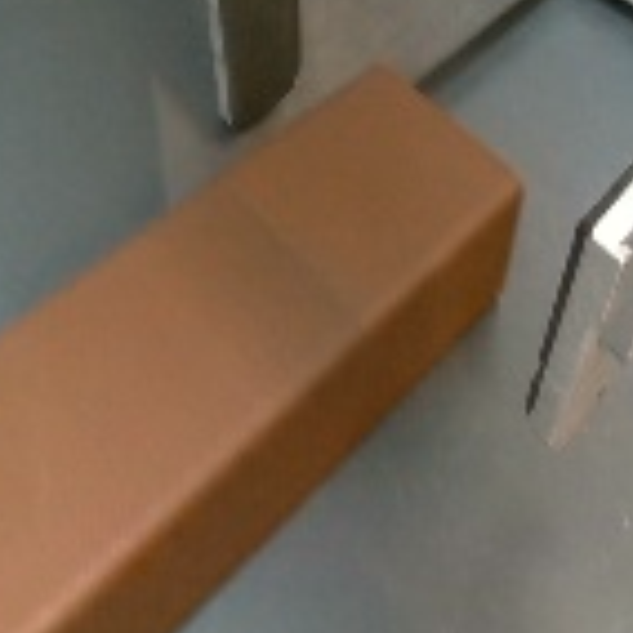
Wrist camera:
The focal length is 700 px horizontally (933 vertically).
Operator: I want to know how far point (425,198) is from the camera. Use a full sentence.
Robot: Point (425,198) sits 0.149 meters from the camera.
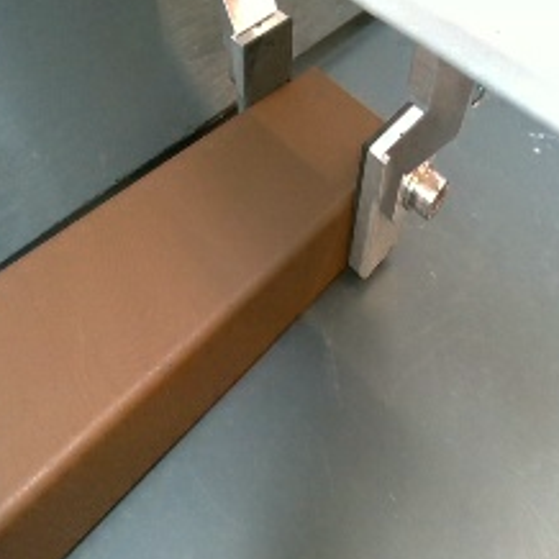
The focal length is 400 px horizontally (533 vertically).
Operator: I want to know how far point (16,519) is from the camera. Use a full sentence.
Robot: Point (16,519) sits 0.088 meters from the camera.
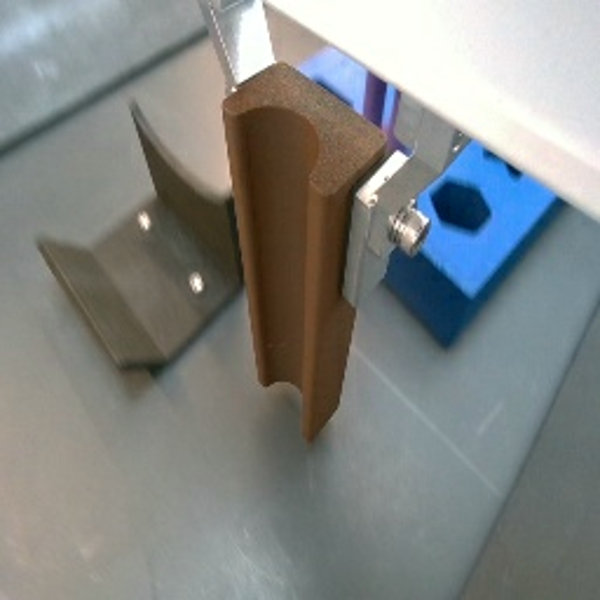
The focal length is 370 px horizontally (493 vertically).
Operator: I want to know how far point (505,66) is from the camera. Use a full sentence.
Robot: Point (505,66) sits 0.062 meters from the camera.
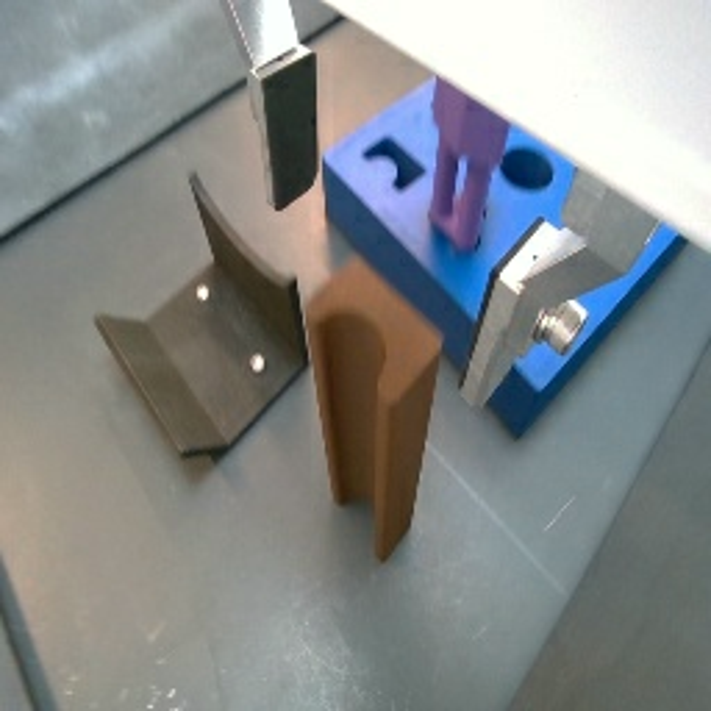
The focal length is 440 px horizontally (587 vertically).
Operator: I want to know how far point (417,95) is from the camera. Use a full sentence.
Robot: Point (417,95) sits 0.399 meters from the camera.
